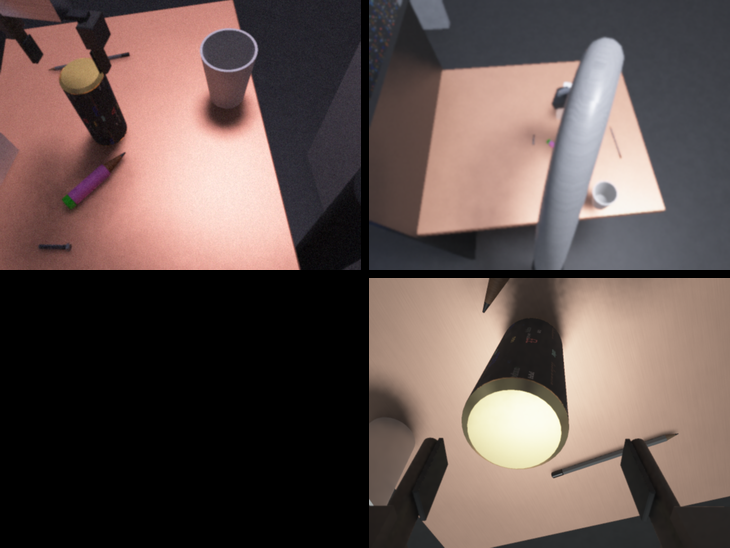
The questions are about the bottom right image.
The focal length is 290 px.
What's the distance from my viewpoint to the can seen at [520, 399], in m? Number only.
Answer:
0.130
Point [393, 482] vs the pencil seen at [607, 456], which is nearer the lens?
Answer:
point [393, 482]
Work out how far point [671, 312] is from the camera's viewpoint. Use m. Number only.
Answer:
0.240
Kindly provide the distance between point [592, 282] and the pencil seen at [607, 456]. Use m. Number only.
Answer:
0.169
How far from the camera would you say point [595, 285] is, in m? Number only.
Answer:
0.230
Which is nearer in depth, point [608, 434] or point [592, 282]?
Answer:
point [592, 282]
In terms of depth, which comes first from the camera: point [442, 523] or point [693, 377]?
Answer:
point [693, 377]
